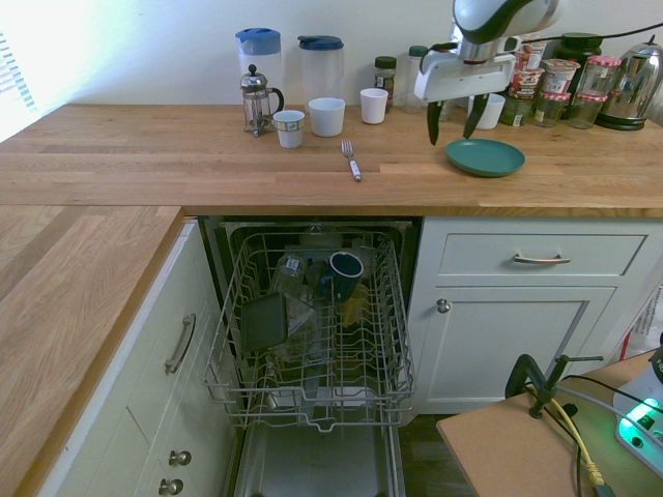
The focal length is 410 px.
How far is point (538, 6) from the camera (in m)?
0.579
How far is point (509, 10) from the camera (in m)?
0.544
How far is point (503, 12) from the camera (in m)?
0.549
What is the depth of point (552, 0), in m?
0.586
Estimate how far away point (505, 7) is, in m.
0.543
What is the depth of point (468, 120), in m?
0.857
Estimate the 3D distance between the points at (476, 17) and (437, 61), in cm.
14.5
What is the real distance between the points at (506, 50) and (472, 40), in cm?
16.8
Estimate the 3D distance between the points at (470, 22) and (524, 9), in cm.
7.2
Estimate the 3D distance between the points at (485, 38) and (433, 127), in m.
0.238
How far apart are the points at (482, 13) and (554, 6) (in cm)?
12.3
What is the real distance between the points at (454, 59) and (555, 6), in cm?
16.9
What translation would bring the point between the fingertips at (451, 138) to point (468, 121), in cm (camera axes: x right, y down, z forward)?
3.5, -3.3, -0.4
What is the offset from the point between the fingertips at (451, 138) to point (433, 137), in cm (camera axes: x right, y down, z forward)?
-4.4, 0.5, -2.8
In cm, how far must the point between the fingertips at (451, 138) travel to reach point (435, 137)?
5.2
